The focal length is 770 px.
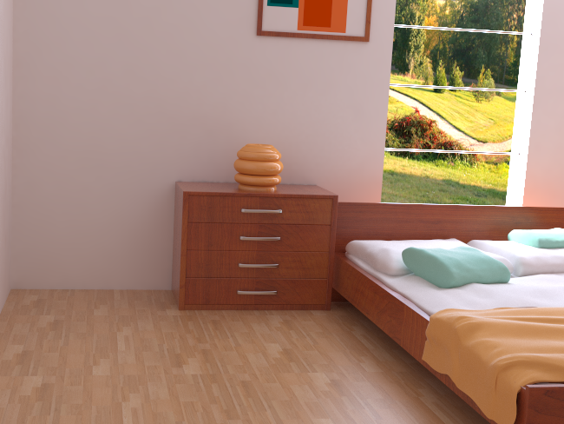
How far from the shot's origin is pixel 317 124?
439cm

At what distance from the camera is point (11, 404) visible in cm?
266

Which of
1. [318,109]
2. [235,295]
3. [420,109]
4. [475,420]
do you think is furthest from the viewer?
[420,109]

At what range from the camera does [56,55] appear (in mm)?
3994

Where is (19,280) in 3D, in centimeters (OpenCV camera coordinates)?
(-144, 38, 413)

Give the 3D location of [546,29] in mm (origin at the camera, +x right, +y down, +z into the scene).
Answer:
(1532, -1065, 4614)

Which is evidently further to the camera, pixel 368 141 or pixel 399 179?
pixel 399 179

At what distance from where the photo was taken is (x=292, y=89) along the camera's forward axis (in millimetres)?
4321

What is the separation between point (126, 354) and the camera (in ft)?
10.7

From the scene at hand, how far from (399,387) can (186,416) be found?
0.90m

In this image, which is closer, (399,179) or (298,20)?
(298,20)

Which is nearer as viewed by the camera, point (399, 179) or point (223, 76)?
point (223, 76)

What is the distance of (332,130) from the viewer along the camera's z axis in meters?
4.41

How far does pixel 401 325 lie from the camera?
3.32 metres

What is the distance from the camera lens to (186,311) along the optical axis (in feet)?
12.9

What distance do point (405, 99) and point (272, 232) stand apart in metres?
3.09

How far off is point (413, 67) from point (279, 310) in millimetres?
3317

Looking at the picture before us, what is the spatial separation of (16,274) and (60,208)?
0.43m

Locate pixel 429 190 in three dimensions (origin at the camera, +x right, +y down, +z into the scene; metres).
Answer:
(1.28, -0.19, 6.85)

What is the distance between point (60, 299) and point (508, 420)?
244 cm

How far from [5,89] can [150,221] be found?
107 centimetres

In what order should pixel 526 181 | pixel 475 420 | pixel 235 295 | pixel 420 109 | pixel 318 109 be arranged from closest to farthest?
1. pixel 475 420
2. pixel 235 295
3. pixel 318 109
4. pixel 526 181
5. pixel 420 109

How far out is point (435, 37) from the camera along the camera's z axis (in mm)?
6642
